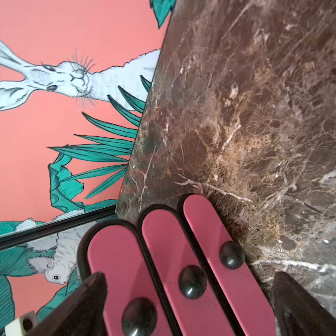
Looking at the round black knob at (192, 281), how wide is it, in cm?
It measures about 3 centimetres.
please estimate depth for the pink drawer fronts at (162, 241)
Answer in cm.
Somewhere near 22 centimetres.
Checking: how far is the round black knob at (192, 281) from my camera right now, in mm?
Its depth is about 189 millimetres.
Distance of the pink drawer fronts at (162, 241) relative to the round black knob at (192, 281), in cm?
Looks like 5 centimetres.
